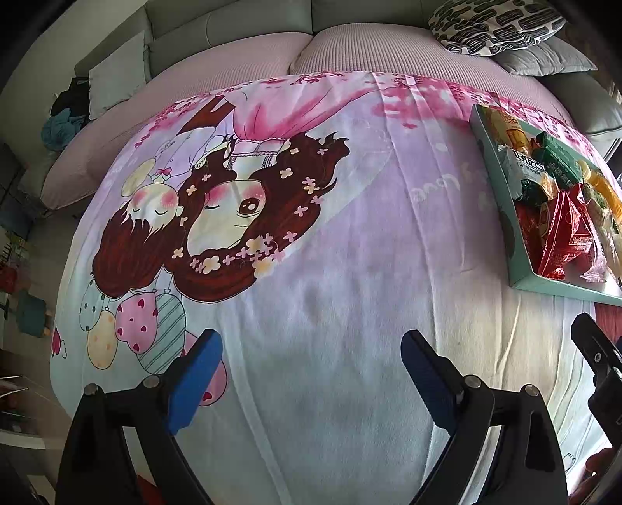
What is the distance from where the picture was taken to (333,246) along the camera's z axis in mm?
180

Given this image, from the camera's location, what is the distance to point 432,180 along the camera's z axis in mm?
188

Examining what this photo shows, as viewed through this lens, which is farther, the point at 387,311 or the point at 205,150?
the point at 205,150

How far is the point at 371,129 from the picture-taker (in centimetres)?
22.5

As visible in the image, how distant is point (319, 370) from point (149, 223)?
0.23 m

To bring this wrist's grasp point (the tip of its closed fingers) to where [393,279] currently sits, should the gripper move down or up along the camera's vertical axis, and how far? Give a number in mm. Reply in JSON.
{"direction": "up", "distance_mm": 26}

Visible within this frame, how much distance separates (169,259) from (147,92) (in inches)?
30.48

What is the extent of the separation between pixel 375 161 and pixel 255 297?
6.46 inches

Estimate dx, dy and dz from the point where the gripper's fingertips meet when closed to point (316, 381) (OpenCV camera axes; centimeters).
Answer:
(0.4, 4.0, 1.4)

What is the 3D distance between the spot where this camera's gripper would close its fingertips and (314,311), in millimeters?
34

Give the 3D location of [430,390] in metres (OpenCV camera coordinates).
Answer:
(0.048, 0.049, 0.077)

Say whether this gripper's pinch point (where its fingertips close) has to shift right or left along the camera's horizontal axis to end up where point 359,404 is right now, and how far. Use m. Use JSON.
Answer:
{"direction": "right", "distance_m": 0.032}

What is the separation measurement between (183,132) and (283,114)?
153 millimetres

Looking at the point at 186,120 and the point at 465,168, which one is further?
the point at 186,120

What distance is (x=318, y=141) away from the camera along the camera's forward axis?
229 millimetres

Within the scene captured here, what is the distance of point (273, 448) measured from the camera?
0.13 m

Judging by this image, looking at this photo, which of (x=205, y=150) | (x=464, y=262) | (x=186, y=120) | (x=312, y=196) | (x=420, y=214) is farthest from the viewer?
(x=186, y=120)

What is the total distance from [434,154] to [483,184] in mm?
60

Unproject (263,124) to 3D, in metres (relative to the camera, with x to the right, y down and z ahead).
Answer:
(-0.058, -0.175, 0.251)

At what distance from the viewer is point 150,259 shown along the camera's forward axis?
203mm

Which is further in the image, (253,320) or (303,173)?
(303,173)

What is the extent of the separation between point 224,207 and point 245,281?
8.2cm

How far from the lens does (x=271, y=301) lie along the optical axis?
171 mm

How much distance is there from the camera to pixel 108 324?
7.02 inches

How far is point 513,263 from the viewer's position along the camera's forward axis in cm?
14.0

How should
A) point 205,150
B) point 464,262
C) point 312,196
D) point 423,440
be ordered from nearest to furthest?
point 423,440
point 464,262
point 312,196
point 205,150

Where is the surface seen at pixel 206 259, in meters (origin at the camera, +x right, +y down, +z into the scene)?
(-0.090, -0.007, 0.194)
